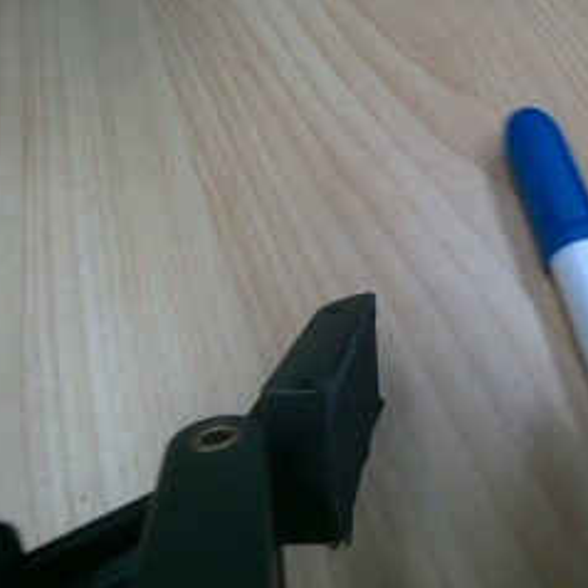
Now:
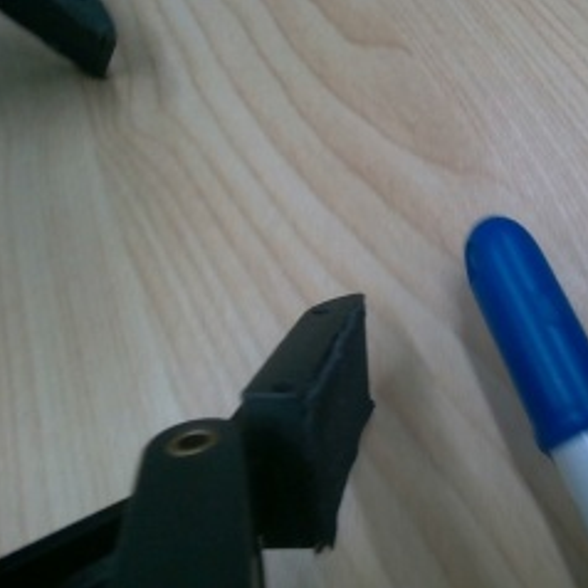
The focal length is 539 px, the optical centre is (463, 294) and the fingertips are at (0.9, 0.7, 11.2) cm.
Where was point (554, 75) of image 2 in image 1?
[532, 44]
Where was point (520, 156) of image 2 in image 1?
[499, 87]
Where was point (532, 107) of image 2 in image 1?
[512, 59]
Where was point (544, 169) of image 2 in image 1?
[516, 101]
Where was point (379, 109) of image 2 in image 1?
[393, 28]
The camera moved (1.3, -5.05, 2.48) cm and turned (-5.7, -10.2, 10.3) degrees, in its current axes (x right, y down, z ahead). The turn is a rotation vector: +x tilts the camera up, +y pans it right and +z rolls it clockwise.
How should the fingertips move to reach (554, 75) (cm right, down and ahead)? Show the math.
Match in image 1: (532, 44)
Lens distortion: small
Without the rotation = (532, 44) rotated by (5.7, 10.2, -10.3) degrees = (583, -53)
Parallax in y = -53 - 75 = -128 px
Pixels from centre = -53 - 294 = -347 px
Depth = (focal length × move down - pixels from centre × move ahead) / parallax = (539 × (-5.05) - (-347) × 2.48) / (-128) = (-2721.95 - (-860.56)) / (-128) = -1861.39 / (-128) = 14.5 cm
Right of the camera = (x - centre x) × depth / focal length = (554 - 463) × 14.5 / 539 = 2.4 cm
Down from the camera = (y - centre y) × depth / focal length = (75 - 294) × 14.5 / 539 = -5.9 cm
Offset = (right, down, depth) - fingertips = (2.4, -5.9, 14.5) - (0.9, 0.7, 11.2) = (1.5, -6.6, 3.3) cm
Between the fingers? no
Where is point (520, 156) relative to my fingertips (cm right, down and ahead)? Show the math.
Match in image 1: (499, 87)
Lens distortion: small
Without the rotation = (499, 87) rotated by (5.7, 10.2, -10.3) degrees = (555, 5)
Parallax in y = 5 - 156 = -151 px
Pixels from centre = 5 - 294 = -289 px
Depth = (focal length × move down - pixels from centre × move ahead) / parallax = (539 × (-5.05) - (-289) × 2.48) / (-151) = (-2721.95 - (-716.72)) / (-151) = -2005.23 / (-151) = 13.3 cm
Right of the camera = (x - centre x) × depth / focal length = (520 - 463) × 13.3 / 539 = 1.4 cm
Down from the camera = (y - centre y) × depth / focal length = (156 - 294) × 13.3 / 539 = -3.4 cm
Offset = (right, down, depth) - fingertips = (1.4, -3.4, 13.3) - (0.9, 0.7, 11.2) = (0.5, -4.1, 2.1) cm
Between the fingers? no
